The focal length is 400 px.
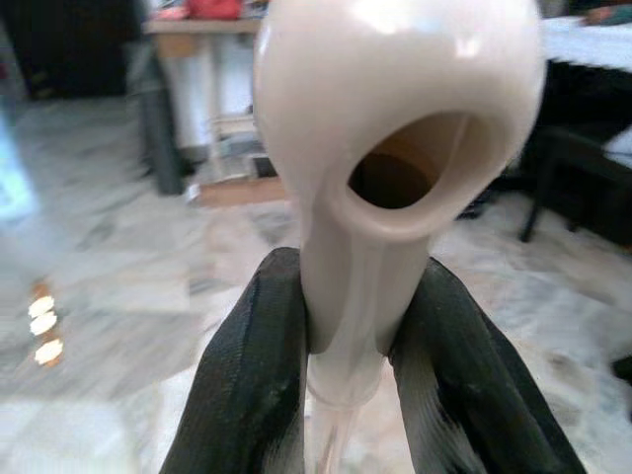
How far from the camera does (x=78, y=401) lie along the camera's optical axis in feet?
2.97

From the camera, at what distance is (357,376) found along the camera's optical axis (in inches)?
3.80

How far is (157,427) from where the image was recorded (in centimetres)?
86.7

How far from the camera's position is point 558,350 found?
41.98 inches

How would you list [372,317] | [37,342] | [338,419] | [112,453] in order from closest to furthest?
[372,317], [338,419], [112,453], [37,342]

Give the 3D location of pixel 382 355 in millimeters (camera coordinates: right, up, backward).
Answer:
(13, -25, -85)

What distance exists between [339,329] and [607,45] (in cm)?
149.6

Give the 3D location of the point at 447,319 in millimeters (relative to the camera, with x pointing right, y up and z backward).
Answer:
(22, -14, -68)

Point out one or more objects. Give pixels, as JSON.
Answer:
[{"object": "cream broom handle", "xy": [394, 148]}]

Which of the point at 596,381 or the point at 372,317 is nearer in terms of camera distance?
the point at 372,317

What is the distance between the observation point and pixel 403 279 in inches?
2.56

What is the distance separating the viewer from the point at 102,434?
852 mm

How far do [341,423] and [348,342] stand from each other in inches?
2.52

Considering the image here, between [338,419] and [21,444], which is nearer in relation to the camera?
[338,419]

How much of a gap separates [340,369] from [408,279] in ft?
0.12

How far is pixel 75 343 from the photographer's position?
3.408 ft

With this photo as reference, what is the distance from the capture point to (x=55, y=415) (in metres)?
0.88
